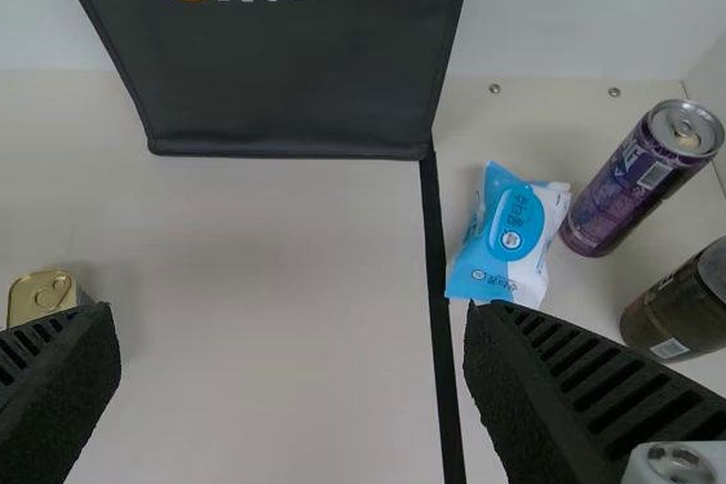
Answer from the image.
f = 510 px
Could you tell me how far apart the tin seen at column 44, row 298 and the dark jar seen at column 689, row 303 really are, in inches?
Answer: 20.2 inches
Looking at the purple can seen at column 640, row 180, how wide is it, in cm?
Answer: 5.4 centimeters
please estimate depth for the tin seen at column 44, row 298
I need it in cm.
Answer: 42.1 centimeters
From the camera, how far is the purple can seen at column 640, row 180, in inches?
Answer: 15.6 inches
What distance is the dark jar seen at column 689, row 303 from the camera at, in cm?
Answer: 38.0 centimeters
